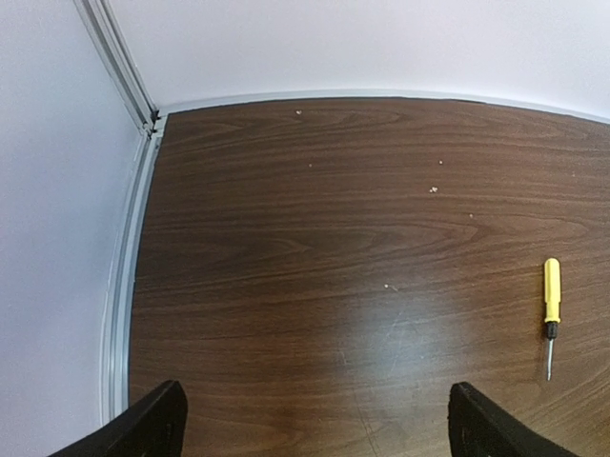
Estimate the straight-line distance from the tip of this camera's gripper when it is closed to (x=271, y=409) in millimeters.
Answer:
208

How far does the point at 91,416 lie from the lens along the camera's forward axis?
0.865ft

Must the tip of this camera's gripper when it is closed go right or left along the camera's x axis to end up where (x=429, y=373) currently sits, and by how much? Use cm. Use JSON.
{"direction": "right", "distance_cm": 11.2}

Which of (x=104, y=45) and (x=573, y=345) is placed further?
(x=104, y=45)

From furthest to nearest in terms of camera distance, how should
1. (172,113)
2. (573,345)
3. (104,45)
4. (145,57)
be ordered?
(172,113) > (145,57) > (104,45) > (573,345)

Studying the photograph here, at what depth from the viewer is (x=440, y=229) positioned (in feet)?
1.146

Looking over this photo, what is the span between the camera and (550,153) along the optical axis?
1.351ft

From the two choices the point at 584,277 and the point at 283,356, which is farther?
the point at 584,277

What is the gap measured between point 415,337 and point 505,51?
451mm

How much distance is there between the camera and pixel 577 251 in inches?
13.23

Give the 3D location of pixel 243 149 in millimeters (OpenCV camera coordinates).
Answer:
(-91, -115, 399)

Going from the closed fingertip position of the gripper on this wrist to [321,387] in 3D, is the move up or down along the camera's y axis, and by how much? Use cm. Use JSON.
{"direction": "down", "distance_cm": 8.6}

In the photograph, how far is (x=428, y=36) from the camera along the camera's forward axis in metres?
0.378

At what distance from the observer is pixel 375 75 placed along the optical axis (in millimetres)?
440

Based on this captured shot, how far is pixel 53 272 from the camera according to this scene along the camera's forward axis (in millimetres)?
253

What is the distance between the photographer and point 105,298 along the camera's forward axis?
1.120 ft

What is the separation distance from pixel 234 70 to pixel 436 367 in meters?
0.461

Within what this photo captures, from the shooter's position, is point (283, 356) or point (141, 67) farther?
point (141, 67)

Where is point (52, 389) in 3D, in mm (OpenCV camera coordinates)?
(-255, 149, 218)

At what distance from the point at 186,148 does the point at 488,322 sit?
1.414ft

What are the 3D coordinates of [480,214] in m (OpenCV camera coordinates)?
(0.206, -0.029, 0.358)

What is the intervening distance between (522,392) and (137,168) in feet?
1.868

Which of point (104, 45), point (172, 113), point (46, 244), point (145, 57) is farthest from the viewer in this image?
point (172, 113)

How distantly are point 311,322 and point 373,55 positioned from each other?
1.223 feet

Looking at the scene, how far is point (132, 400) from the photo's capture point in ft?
0.866

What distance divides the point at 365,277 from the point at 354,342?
6.8 centimetres

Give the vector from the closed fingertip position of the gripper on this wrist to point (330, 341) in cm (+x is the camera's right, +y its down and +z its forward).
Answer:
(1.5, 4.6, 20.4)
